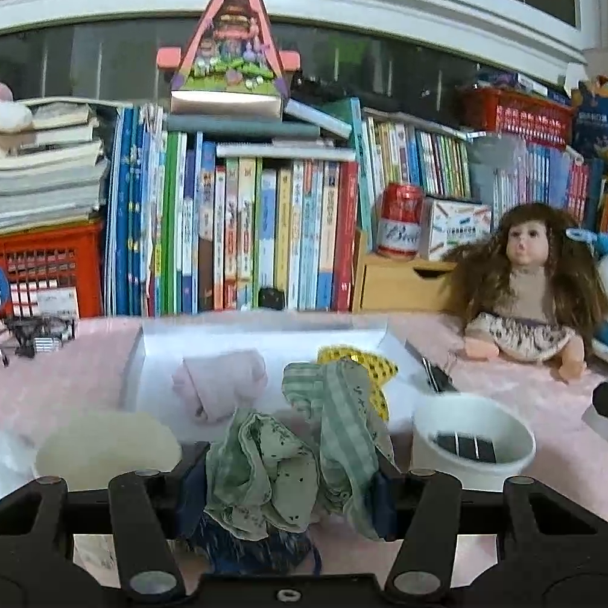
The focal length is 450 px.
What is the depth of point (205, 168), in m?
0.582
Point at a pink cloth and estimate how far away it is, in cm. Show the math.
Location: (212, 386)
Opposite edges: (177, 393), (266, 380)
Size in pixels = sqrt((266 - 177)**2 + (393 - 380)**2) = 90 px
Actual size ~ 7.9 cm
Distance = focal length * actual size / size in pixels = 450 * 7.9 / 90 = 39.5 cm
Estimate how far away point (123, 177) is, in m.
0.536
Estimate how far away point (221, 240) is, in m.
0.632
